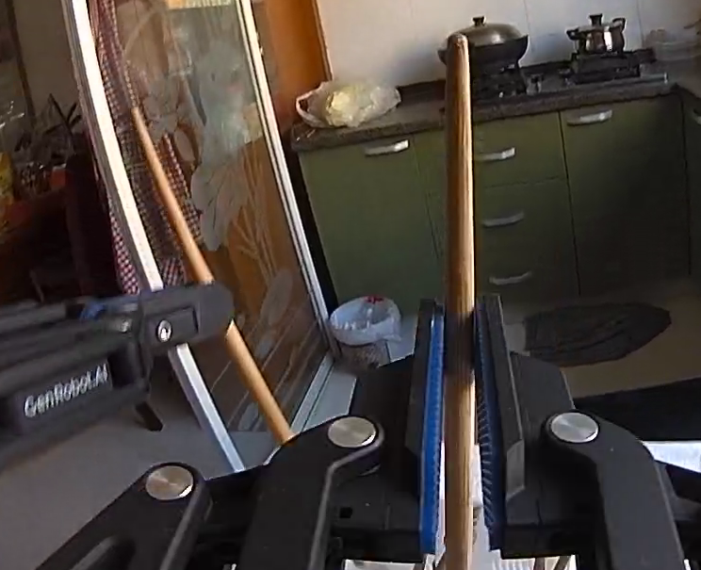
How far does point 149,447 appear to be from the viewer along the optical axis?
187.6 cm

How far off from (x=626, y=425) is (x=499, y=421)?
1577 mm

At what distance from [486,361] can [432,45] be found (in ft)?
7.528

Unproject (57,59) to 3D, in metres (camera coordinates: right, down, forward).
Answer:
(-1.624, -1.100, 2.664)

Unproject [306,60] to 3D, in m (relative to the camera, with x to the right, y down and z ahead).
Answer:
(-0.188, -0.858, 2.136)

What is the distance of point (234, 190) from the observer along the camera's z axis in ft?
5.253

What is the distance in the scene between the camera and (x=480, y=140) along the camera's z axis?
1.761 meters

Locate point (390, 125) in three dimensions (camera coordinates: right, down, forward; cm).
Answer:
(12.4, -50.9, 181.3)

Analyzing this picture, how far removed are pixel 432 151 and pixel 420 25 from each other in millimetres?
681

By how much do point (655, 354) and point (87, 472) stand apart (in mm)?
1921

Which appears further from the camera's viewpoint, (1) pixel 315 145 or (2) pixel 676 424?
(1) pixel 315 145

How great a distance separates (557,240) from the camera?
1.868m

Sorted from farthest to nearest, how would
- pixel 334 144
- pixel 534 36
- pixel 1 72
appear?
1. pixel 1 72
2. pixel 534 36
3. pixel 334 144

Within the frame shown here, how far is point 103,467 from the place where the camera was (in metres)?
1.818

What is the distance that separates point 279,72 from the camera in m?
1.920

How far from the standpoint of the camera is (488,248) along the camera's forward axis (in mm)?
1938

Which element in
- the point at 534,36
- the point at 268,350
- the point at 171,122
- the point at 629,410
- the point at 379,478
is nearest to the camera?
the point at 379,478

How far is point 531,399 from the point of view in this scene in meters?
0.094

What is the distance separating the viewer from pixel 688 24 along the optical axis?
1.855 metres

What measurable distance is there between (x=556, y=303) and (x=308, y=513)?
6.843ft

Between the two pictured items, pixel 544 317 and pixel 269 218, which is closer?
pixel 269 218

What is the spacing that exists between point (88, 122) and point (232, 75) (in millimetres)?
659

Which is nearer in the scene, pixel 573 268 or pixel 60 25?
pixel 573 268
